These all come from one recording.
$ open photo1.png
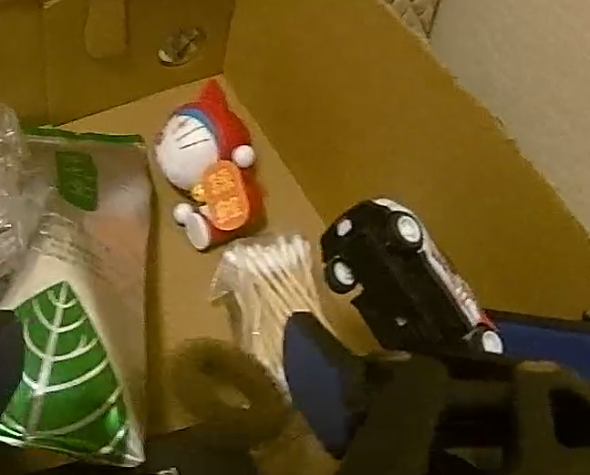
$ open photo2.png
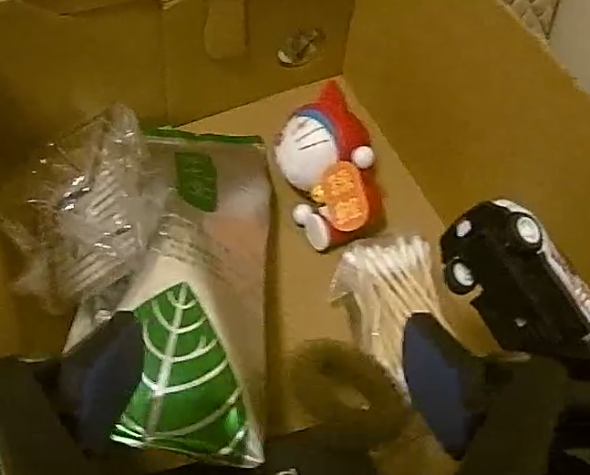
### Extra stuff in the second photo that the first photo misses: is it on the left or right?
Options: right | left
left

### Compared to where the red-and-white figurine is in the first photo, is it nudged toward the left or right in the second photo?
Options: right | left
right

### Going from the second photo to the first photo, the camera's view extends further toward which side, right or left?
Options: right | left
right

